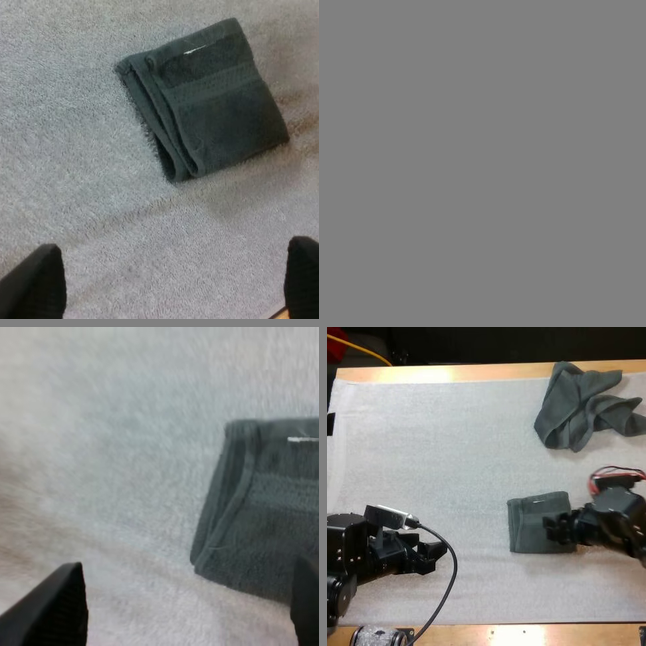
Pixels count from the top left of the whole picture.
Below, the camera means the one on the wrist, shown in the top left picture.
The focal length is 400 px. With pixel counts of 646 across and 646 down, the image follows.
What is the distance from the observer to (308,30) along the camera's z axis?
1.772 feet

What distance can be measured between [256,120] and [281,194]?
84mm

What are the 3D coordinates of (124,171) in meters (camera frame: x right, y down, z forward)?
(-0.032, 0.011, 0.361)

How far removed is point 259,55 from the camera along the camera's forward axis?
0.485 meters

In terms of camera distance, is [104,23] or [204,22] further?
[204,22]

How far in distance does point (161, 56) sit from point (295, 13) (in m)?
0.245

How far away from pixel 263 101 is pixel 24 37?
0.810 ft

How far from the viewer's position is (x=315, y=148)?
1.570 ft

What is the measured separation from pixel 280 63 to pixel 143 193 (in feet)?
0.838

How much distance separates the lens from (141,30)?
16.45 inches

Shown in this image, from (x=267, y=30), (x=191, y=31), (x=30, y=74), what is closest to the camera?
(x=30, y=74)

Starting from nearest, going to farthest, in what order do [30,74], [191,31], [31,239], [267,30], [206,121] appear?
[31,239] → [30,74] → [206,121] → [191,31] → [267,30]

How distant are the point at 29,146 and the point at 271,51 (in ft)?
1.039

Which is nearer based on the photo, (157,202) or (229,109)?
(157,202)

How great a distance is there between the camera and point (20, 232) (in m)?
0.308

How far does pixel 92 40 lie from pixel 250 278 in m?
0.272

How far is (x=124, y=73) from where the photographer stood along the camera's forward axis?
1.252ft

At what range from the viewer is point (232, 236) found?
0.392 metres

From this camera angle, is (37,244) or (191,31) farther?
(191,31)

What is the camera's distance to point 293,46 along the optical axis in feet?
1.696

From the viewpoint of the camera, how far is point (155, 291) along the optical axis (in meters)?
0.341

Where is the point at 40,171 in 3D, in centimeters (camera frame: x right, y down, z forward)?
(-9.6, 1.0, 32.9)

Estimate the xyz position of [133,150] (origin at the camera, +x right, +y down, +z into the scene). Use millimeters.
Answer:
(-24, -8, 372)
